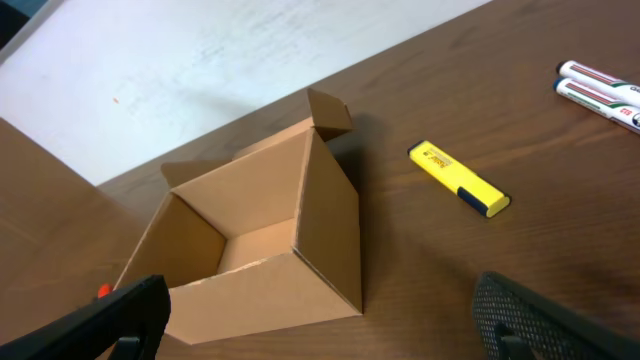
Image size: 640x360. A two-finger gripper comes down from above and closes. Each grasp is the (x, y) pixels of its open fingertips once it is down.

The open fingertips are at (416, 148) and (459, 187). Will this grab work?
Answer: No

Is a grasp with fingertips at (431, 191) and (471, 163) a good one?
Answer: Yes

